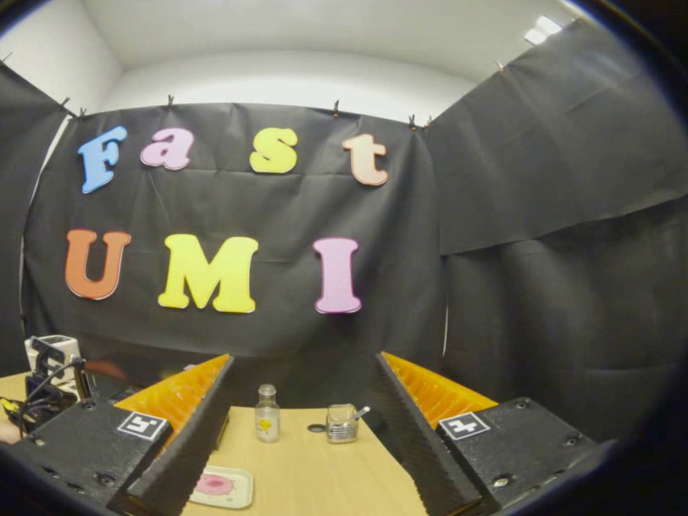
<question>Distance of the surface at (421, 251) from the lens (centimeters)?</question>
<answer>119.3 centimeters</answer>
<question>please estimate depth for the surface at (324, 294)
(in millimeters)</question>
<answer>1032 millimeters</answer>
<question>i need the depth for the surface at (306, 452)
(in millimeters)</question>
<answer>513 millimeters</answer>
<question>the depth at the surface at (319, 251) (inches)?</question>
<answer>41.9 inches</answer>
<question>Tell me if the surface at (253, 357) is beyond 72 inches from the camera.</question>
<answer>no</answer>
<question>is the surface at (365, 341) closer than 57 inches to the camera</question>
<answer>yes</answer>
